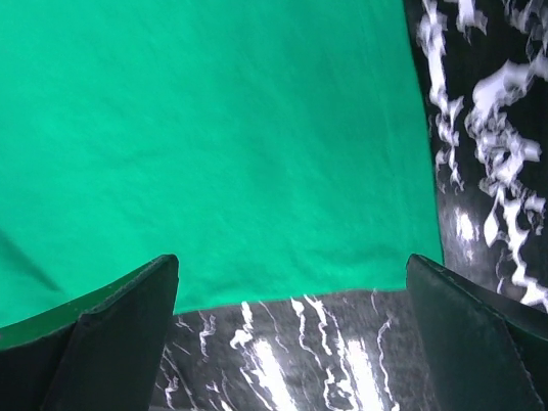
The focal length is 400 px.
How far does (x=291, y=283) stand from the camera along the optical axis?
25.3 centimetres

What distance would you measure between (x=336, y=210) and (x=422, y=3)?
0.107 m

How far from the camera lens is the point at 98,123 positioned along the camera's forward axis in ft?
0.844

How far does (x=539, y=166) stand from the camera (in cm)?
17.5

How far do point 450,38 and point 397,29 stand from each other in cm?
2.3

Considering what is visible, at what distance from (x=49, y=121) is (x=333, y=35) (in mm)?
197

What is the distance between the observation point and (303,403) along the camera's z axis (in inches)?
11.57

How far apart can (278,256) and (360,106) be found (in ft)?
0.339

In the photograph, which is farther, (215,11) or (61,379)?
(215,11)

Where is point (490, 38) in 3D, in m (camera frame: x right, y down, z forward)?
(0.091, -0.071, 0.165)

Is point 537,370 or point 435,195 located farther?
point 435,195

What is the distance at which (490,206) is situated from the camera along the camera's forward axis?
19.0 centimetres

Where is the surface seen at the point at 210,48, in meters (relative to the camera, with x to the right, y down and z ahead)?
(-0.033, -0.082, 0.212)

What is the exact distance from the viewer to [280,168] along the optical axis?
0.224 metres

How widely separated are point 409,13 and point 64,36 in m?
0.196

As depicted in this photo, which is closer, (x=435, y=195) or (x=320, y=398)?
(x=435, y=195)

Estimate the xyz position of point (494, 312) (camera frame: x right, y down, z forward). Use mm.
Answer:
(50, 24, 87)

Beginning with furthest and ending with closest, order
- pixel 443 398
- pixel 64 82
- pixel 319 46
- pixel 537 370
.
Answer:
1. pixel 64 82
2. pixel 319 46
3. pixel 443 398
4. pixel 537 370

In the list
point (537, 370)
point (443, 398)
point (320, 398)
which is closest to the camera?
point (537, 370)

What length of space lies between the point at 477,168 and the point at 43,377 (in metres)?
0.186

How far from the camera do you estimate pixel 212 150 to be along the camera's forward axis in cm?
23.5

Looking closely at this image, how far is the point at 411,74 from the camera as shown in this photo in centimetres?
18.1

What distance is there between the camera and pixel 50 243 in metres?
0.320
